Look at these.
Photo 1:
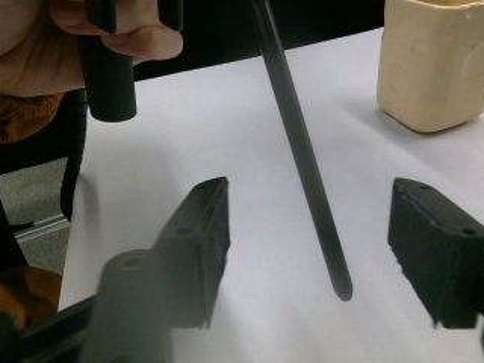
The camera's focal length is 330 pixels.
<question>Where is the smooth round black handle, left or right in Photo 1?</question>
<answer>left</answer>
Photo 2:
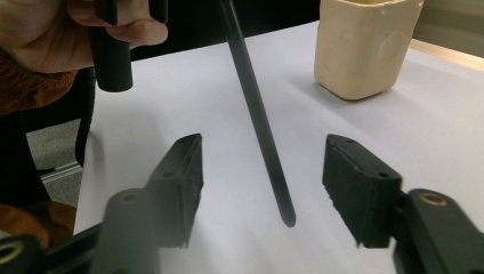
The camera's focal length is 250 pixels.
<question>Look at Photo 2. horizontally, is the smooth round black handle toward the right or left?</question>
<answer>left</answer>
